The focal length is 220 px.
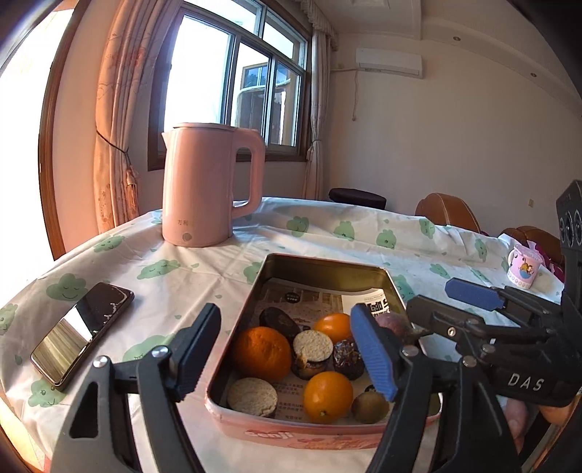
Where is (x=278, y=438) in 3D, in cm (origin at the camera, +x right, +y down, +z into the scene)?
(-0.3, 11.2, 9.6)

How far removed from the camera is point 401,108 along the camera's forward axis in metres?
1.873

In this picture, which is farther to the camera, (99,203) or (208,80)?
(208,80)

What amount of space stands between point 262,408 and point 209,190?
329 mm

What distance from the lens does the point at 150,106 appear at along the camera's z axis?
2.427ft

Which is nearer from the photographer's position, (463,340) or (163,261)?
(463,340)

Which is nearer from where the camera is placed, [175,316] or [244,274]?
[175,316]

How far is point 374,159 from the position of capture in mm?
2258

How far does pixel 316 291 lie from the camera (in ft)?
0.900

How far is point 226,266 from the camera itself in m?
0.316

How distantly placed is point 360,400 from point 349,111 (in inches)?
109.44

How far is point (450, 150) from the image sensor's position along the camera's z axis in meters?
1.766

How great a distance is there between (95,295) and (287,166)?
204.5cm

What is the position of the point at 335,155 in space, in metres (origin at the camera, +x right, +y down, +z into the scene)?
(0.616, -1.116, 2.455)

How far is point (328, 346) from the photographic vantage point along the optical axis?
0.162 m

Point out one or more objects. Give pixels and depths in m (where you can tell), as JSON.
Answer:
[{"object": "brown kiwi", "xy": [369, 408], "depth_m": 0.114}, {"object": "worktop", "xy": [327, 233], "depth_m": 0.429}, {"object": "dark phone", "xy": [84, 331]}, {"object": "tin", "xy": [309, 433], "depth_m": 0.088}, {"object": "pink kettle", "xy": [204, 186], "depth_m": 0.340}]

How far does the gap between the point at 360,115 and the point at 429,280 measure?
2.507 meters

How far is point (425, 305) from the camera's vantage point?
112 millimetres
